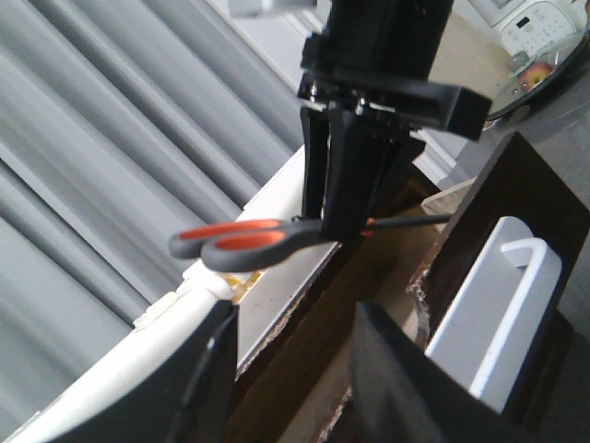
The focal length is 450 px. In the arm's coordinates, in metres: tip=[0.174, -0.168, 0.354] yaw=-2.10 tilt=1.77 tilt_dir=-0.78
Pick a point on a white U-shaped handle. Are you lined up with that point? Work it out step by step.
White U-shaped handle: pixel (499, 304)
Spot straight below the gripper: (357, 390)
Gap right in the image ≈ 0.055 m
Gap up in the image ≈ 0.111 m
Image right, in the arm's axes = (cos(yaw), sin(yaw)) = (cos(-2.10), sin(-2.10)) = (-0.505, -0.863)
Image up, in the arm's axes = (-sin(yaw), cos(yaw)) = (0.863, -0.505)
Move = gap right · image right + gap up · image up = 0.055 · (-0.505, -0.863) + 0.111 · (0.863, -0.505) = (0.068, -0.104) m
Goal = tip + move = (0.174, -0.168) + (0.068, -0.104) = (0.242, -0.272) m
Length of the move = √(0.068² + (-0.104)²) = 0.124 m
Lined up (within 0.02 m)? 0.124 ≥ 0.02, so no
